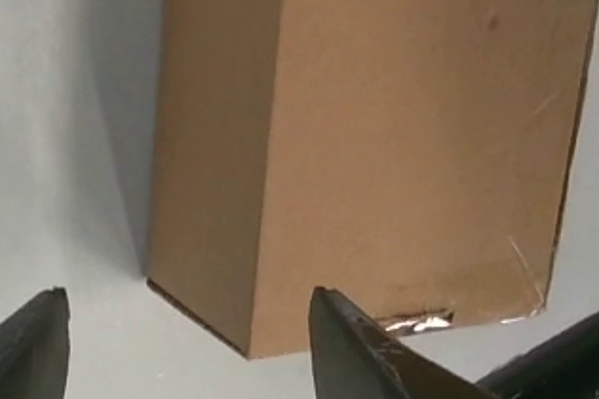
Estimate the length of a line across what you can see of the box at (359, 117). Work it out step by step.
Physical size ≈ 11.6 cm
Edges: (161, 87), (570, 149)
Size in pixels = sqrt((570 - 161)^2 + (149 - 87)^2) = 414 px
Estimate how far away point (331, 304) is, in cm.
13.3
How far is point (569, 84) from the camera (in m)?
0.202
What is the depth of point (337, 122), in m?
0.170
